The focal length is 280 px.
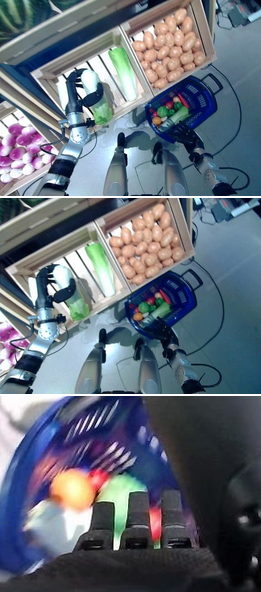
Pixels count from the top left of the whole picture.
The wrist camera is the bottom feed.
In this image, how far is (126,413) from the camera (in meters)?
0.40

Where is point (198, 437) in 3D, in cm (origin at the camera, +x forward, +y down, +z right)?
(6.1, -1.3, 1.5)

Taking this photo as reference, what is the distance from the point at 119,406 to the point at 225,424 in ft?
1.10

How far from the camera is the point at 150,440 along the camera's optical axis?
462 mm

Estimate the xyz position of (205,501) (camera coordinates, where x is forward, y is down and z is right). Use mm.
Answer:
(60, 2, 17)

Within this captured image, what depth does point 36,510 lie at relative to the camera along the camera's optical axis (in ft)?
1.43

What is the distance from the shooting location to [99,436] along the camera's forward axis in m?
0.45

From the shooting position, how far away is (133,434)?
0.46 m

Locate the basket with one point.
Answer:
(25,507)

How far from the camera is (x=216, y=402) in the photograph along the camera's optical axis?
2.29 inches

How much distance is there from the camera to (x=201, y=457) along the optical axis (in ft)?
0.20

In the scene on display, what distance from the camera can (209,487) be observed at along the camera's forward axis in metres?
0.06

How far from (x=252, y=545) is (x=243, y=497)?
0.01 metres
